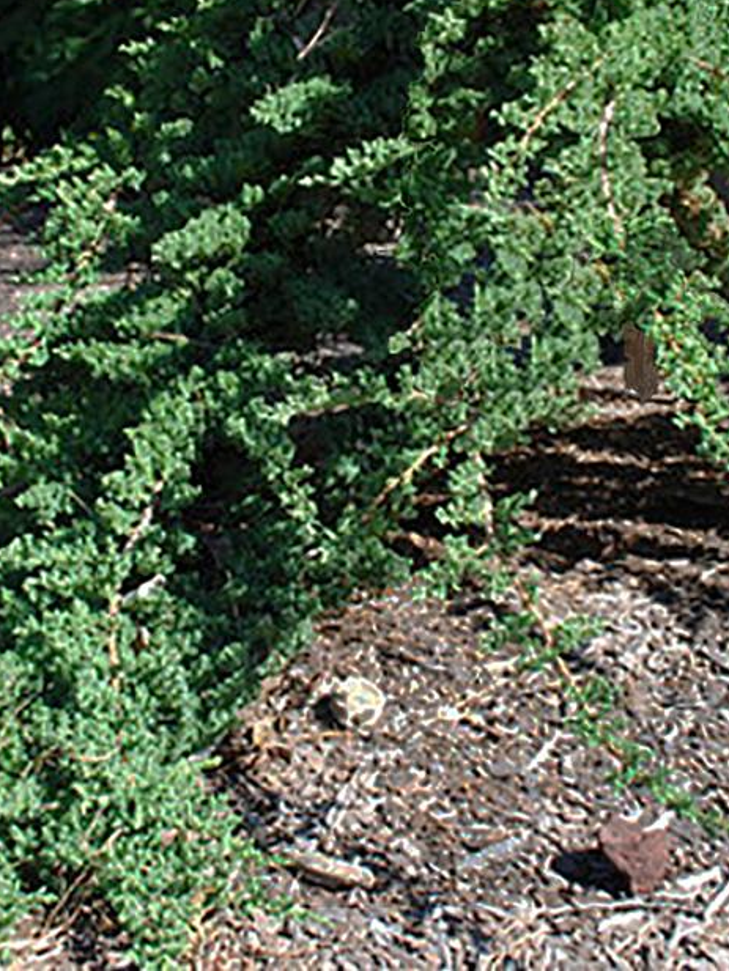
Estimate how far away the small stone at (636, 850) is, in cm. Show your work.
Endpoints: (636, 818), (636, 894)
Real size ~ 9.9 cm
Size in the image = 894 - 818 = 76 px
Focal length ~ 2050 px
Distance from the camera = focal length * real size / size in the image = 2050 * 9.9 / 76 = 267.0 cm
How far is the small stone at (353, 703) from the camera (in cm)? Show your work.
Endpoints: (329, 703), (386, 703)
Real size ~ 8.4 cm
Size in the image = 386 - 329 = 57 px
Distance from the camera = focal length * real size / size in the image = 2050 * 8.4 / 57 = 302.1 cm
